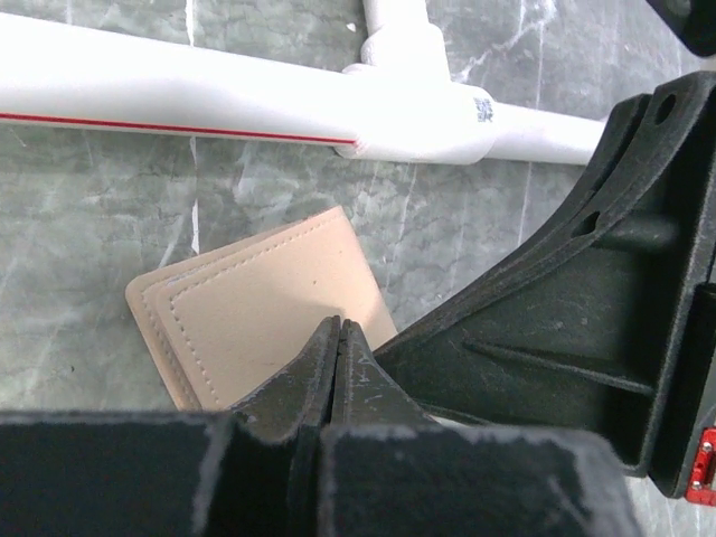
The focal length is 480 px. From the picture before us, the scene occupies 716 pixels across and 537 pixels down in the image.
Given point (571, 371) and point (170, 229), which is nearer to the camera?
point (571, 371)

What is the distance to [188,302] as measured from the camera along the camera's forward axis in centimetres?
13.7

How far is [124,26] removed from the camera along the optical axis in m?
0.147

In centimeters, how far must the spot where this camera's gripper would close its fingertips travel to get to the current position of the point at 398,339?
1.8

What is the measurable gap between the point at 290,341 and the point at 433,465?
0.407 feet

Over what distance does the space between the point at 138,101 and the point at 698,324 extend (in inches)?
5.72

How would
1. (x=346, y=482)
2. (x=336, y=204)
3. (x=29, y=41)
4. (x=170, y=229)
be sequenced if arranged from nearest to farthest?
(x=346, y=482) < (x=29, y=41) < (x=170, y=229) < (x=336, y=204)

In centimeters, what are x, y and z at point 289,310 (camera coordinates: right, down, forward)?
(-2.2, 1.3, 15.2)

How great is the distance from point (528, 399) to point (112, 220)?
5.07 inches

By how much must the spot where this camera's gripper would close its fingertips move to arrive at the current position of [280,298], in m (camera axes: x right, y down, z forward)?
(-0.019, -0.009, 0.002)

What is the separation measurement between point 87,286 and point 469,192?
163mm

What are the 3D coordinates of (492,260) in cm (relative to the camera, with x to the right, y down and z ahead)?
(6.4, -0.4, 23.0)

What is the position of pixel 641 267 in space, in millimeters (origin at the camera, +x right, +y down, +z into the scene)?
(73, 0, 123)

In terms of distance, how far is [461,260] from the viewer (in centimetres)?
21.7

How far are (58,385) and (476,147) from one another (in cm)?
16.2

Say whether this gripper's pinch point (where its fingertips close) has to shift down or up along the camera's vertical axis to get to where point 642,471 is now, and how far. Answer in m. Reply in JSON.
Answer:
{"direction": "down", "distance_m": 0.033}

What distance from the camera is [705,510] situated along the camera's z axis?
0.324 meters

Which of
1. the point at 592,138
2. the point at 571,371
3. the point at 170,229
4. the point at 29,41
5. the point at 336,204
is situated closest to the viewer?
the point at 29,41

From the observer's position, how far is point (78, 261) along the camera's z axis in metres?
0.132

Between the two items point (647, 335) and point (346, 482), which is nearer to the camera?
point (346, 482)

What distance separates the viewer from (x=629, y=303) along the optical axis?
125 millimetres

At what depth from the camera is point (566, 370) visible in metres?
0.127

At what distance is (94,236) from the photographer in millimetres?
135

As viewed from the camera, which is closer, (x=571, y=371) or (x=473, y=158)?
(x=571, y=371)

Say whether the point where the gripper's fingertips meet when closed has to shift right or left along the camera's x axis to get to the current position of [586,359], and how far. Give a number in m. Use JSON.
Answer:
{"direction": "right", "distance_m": 0.067}

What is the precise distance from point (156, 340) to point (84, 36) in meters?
0.079

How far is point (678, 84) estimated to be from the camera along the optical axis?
0.119 metres
